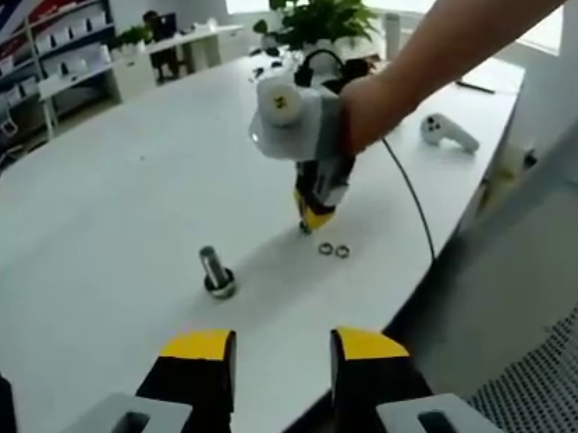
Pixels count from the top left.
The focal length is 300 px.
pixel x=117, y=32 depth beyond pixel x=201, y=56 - 0.58 meters
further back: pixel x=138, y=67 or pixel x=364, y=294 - pixel x=138, y=67
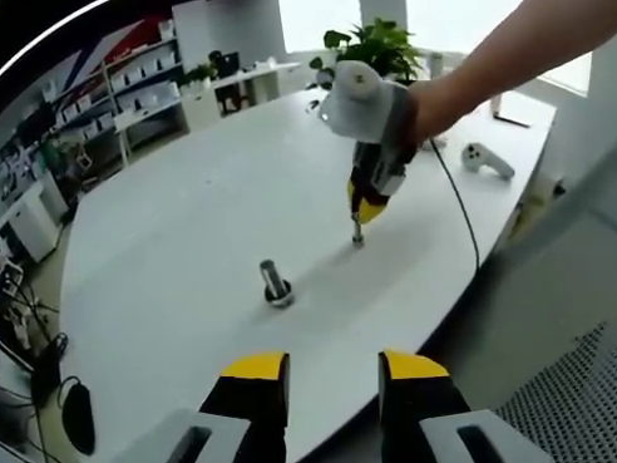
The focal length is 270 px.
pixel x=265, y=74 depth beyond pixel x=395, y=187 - 2.79 meters
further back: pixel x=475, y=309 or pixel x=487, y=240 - pixel x=487, y=240
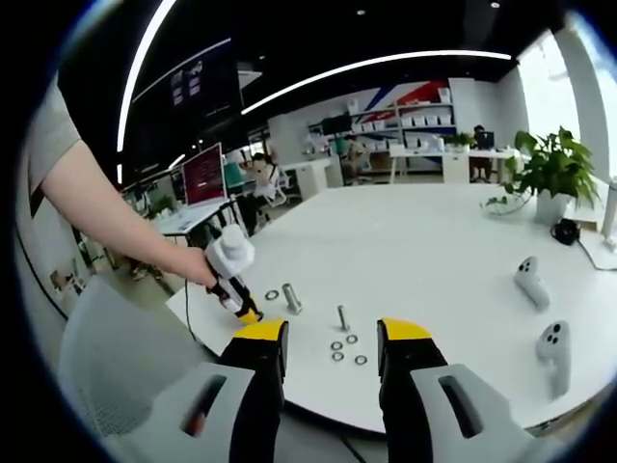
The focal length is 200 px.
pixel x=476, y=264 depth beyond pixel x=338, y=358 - 0.10 meters
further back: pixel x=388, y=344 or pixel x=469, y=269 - pixel x=469, y=269
